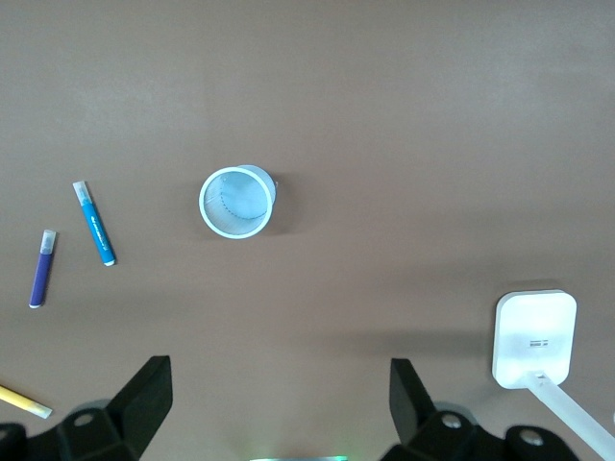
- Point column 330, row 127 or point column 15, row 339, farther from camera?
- Point column 15, row 339.
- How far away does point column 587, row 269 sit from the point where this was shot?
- Approx. 579 millimetres.
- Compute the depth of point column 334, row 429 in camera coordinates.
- Approx. 651 millimetres.
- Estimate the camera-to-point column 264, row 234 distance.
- Approx. 568 millimetres.
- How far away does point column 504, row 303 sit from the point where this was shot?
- Approx. 579 millimetres.
